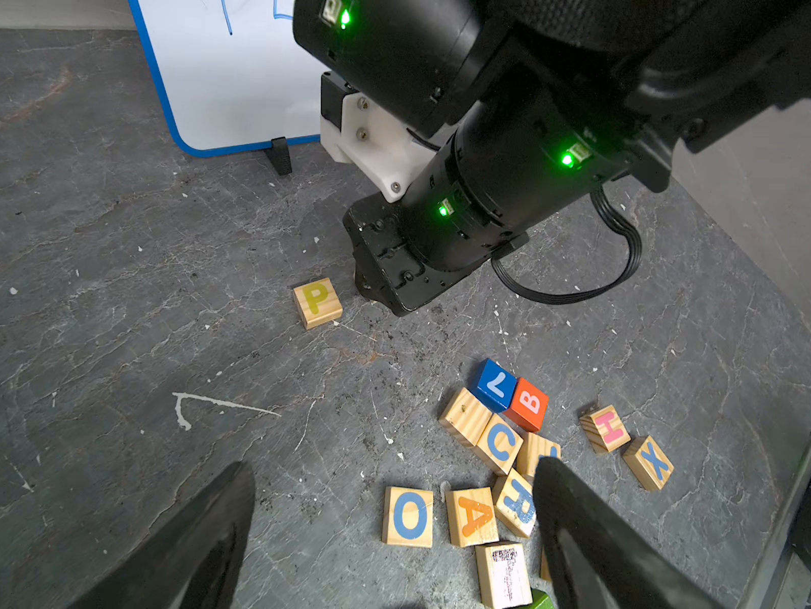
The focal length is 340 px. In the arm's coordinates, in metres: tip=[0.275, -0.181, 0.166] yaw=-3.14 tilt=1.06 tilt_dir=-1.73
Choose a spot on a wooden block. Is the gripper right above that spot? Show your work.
Wooden block: pixel (320, 307)
Where the gripper would land: (330, 505)
Offset right in the image ≈ -0.022 m
Offset up in the image ≈ 0.123 m
Image right, in the arm's axes = (cos(yaw), sin(yaw)) = (cos(-3.14), sin(-3.14)) = (-1.000, -0.002)
Image up, in the arm's axes = (-sin(yaw), cos(yaw)) = (0.002, -1.000)
Move = offset right × image right + offset up × image up = -0.022 × (-1.000, -0.002) + 0.123 × (0.002, -1.000) = (0.022, -0.123) m
New position = tip + move = (0.275, -0.181) + (0.022, -0.123) = (0.297, -0.304) m
Distance to move = √(0.022² + (-0.123)²) = 0.125 m
Lined up (within 0.02 m)? 0.125 ≥ 0.02, so no
